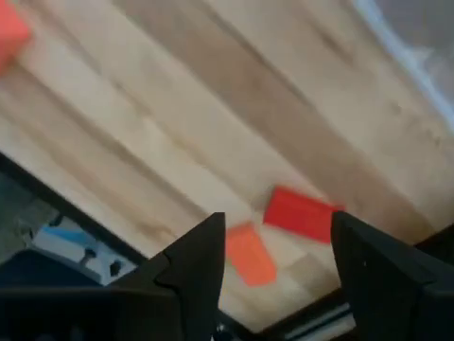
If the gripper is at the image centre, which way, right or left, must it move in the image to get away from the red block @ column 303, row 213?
left
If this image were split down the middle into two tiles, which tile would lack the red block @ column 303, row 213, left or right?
left
